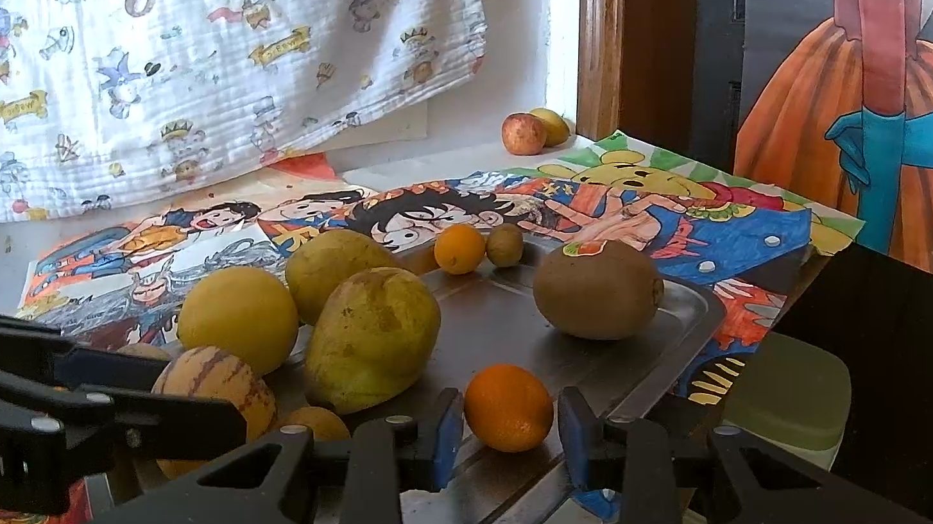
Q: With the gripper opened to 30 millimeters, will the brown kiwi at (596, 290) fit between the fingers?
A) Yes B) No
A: B
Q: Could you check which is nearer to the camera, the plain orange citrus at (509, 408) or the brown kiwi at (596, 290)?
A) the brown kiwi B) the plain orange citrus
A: B
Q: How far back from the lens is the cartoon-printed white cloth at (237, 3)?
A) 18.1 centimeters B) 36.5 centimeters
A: B
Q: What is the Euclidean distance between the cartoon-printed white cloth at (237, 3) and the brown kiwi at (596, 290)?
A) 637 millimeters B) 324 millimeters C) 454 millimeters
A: C
